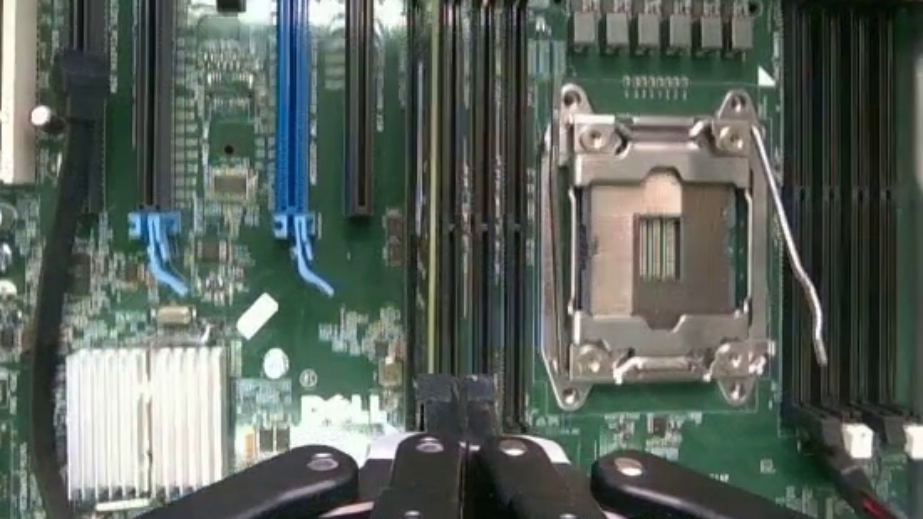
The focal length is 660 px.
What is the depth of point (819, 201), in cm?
21.5
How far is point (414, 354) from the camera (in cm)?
20.3
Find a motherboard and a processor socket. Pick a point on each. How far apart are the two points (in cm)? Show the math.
Motherboard: at (505, 89), depth ≈ 20.6 cm
Processor socket: at (654, 243), depth ≈ 21.0 cm
Offset across the image ≈ 6.9 cm
Depth offset = 21.0 - 20.6 = 0.4 cm
Distance = sqrt(offset across the image^2 + depth offset^2) = sqrt(6.9^2 + 0.4^2) = 6.9 cm
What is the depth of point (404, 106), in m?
0.205
